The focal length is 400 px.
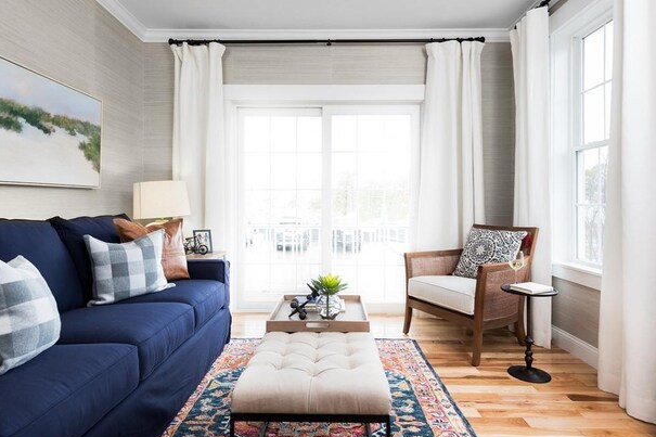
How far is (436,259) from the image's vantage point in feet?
11.4

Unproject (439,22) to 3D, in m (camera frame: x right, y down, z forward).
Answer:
(1.02, -1.80, 3.65)

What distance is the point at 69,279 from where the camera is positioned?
2131 mm

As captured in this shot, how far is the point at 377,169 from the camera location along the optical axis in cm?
402

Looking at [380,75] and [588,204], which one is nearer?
[588,204]

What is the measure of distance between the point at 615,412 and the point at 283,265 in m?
2.85

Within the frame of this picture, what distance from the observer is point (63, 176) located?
267 cm

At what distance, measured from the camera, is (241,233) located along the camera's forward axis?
4075 millimetres

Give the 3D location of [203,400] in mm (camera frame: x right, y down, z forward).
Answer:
(-676, 986, 2182)

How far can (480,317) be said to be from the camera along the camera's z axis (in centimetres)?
275

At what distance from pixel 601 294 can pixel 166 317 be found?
2466 mm

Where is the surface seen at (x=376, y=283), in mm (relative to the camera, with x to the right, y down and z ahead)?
(497, 662, 4094)

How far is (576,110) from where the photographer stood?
3134 mm

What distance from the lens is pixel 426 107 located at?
3.80m

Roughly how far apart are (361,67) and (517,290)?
2484 millimetres

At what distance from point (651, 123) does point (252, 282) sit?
11.2ft

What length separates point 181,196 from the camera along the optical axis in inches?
133

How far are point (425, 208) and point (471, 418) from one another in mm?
2072

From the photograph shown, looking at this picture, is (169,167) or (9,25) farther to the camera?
(169,167)

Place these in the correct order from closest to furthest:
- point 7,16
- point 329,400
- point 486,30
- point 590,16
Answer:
point 329,400 < point 7,16 < point 590,16 < point 486,30

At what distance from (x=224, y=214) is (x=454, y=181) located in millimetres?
2183

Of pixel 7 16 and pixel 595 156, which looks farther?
pixel 595 156

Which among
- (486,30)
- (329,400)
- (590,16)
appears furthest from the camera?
(486,30)
